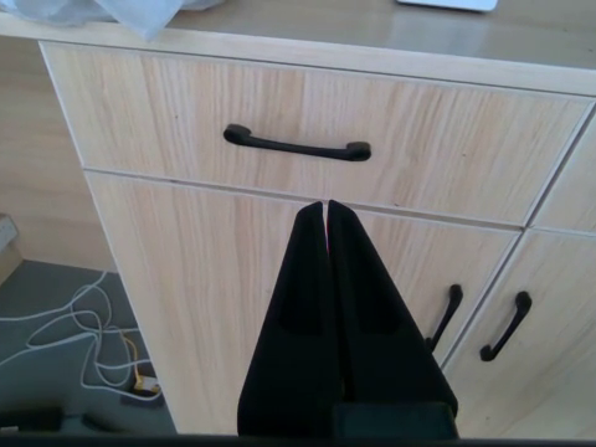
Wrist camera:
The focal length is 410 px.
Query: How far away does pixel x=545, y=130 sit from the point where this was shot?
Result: Looks like 30.2 centimeters.
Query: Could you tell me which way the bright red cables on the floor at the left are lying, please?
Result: The cables are mostly white, not red, and lie tangled.
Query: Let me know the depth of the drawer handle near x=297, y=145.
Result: The camera is 32.9 centimeters from the drawer handle near x=297, y=145.
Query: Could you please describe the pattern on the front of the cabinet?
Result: It has a pale wood-grain pattern with fine streaks.
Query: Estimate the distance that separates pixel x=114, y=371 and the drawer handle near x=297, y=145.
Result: roughly 100.8 centimeters
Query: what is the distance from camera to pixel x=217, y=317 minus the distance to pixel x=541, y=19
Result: About 19.1 centimeters further away.
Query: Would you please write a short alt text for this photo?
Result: A robot gripper points towards a light wooden cabinet with dark handles, beside loose cables on the floor.
